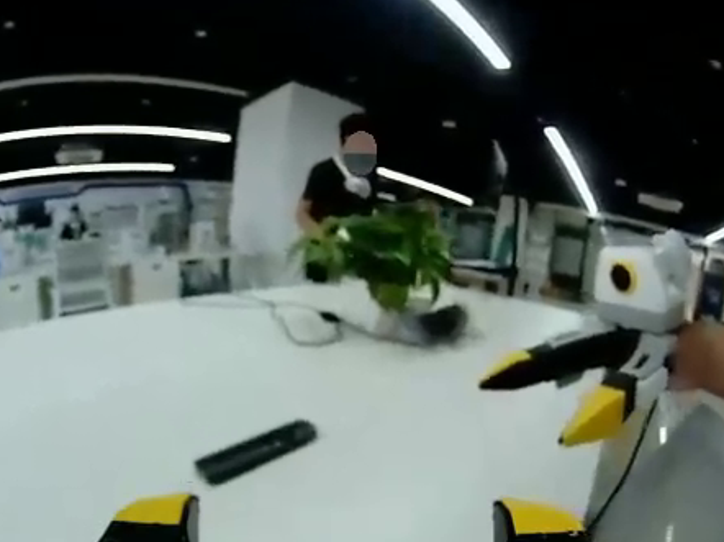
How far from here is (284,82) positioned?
3.211 m

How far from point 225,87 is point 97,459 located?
163.94 inches

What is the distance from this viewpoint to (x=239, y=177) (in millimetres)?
3682

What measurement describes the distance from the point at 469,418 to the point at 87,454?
0.502 meters

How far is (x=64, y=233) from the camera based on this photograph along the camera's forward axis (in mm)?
2819

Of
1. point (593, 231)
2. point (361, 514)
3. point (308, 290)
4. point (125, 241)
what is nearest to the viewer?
point (361, 514)

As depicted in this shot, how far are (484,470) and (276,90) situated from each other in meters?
3.814

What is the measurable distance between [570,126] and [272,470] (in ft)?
14.480

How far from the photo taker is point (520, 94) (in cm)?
306.4

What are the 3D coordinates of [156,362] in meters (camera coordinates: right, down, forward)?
(-0.374, 0.154, 0.534)

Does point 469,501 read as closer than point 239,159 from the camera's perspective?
Yes

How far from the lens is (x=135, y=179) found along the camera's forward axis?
340.5cm

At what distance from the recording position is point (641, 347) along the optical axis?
0.616 ft

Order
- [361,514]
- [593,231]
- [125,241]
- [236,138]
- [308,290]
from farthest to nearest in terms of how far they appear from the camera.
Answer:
[236,138], [593,231], [125,241], [308,290], [361,514]

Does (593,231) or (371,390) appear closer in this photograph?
(371,390)

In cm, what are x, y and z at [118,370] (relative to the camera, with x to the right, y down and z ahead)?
(-42.5, 15.7, 47.8)

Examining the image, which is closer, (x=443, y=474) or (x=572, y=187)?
(x=443, y=474)

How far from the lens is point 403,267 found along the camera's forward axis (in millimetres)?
753

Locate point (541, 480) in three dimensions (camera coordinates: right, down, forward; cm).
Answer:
(20.6, 22.4, 29.8)

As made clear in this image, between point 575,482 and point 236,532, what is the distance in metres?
0.364

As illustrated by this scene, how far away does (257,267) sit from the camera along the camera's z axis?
134.59 inches

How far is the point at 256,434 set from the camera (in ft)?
1.202

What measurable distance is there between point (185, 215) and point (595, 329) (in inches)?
165.61
